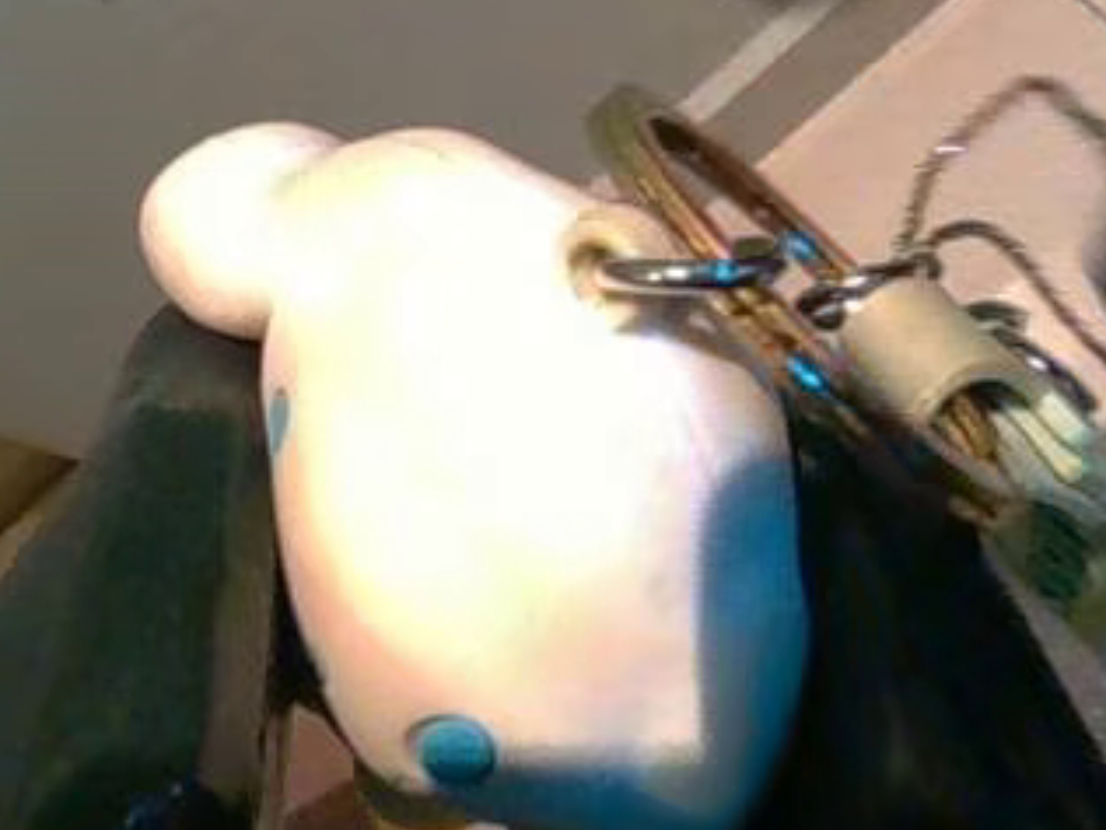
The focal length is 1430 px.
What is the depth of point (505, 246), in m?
0.070
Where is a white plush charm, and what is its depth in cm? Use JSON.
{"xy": [537, 492], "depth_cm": 6.4}
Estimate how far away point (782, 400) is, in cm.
7.5
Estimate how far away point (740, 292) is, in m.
0.074
